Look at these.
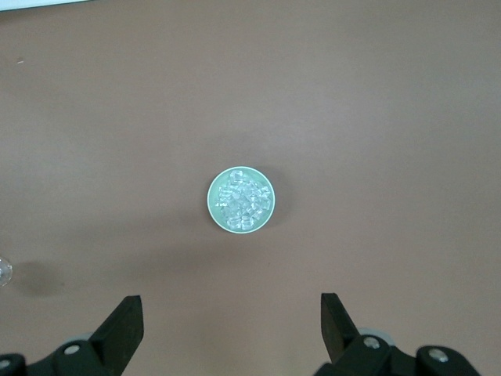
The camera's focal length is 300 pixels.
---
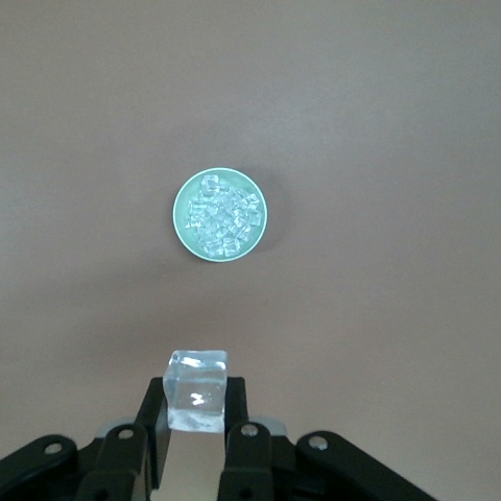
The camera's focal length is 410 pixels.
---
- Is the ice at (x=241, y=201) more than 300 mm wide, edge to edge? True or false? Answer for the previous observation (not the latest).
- False.
